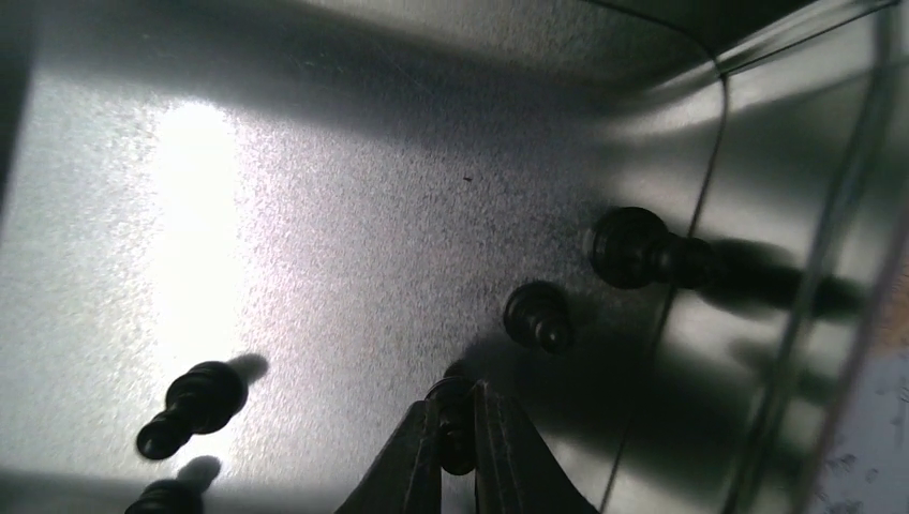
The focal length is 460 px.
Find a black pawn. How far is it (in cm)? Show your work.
Position in the image: (206, 395)
Opposite edges: (170, 386), (203, 433)
Size in the image = sqrt((203 - 170)^2 + (433 - 386)^2) = 57 px
Real size: about 1.3 cm
Depth = focal length * real size / size in the image = 460 * 1.3 / 57 = 10.5 cm
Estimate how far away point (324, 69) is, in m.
0.105
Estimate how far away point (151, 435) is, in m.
0.090
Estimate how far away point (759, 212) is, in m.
0.098
